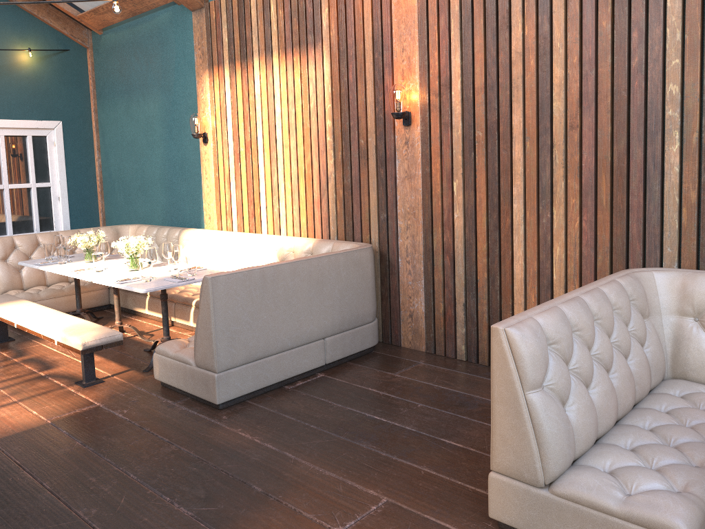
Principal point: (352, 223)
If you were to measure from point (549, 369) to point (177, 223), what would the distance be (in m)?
5.65

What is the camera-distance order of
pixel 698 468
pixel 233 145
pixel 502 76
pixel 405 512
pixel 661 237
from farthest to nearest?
pixel 233 145, pixel 502 76, pixel 661 237, pixel 405 512, pixel 698 468

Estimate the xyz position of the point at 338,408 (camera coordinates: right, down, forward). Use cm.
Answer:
(-9, 115, 378)

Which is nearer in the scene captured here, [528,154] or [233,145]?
[528,154]

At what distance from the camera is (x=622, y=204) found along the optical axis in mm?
3705

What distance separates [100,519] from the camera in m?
2.67

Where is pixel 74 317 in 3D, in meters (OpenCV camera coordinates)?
(-2.16, 0.73, 4.73)

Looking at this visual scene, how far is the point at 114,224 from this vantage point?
27.4 feet

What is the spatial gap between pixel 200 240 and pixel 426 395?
342 cm

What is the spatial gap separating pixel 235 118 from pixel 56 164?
11.0ft

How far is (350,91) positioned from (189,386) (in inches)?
105

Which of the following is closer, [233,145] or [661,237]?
[661,237]

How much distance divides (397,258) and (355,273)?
1.50ft

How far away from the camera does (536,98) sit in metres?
4.02

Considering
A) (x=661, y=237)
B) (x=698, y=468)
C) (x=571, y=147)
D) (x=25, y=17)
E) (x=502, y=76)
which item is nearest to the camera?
(x=698, y=468)

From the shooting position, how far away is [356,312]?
4.69 m

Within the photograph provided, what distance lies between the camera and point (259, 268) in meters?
3.99

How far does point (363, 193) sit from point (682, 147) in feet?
7.97

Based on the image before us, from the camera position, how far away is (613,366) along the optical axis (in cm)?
285

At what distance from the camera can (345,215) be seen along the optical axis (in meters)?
5.28

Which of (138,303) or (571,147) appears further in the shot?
(138,303)

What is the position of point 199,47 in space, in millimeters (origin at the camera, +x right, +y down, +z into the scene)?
(-1645, -1884, 6542)

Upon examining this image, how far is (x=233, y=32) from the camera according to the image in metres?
6.12
